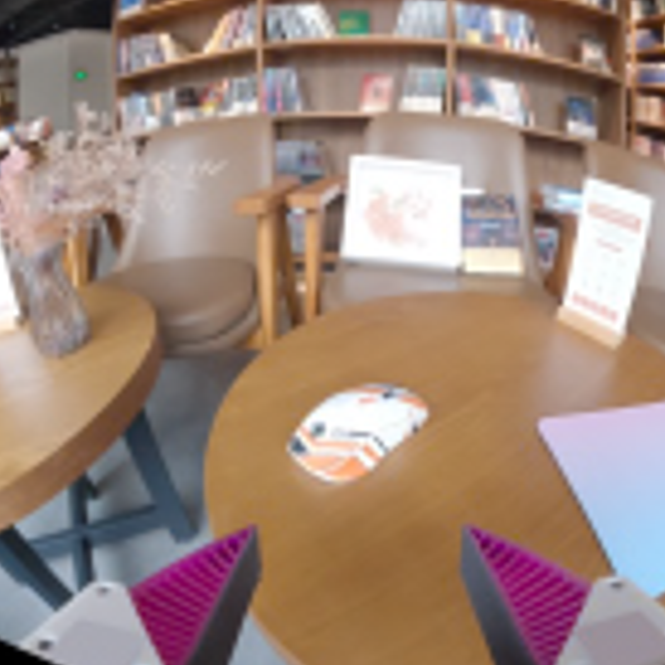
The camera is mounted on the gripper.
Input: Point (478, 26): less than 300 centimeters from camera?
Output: yes
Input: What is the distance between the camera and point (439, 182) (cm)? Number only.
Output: 100.7
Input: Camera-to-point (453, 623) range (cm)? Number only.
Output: 20.5
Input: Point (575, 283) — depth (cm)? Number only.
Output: 53.3
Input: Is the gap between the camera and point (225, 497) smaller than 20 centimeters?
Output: no
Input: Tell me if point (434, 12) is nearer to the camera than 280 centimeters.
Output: yes
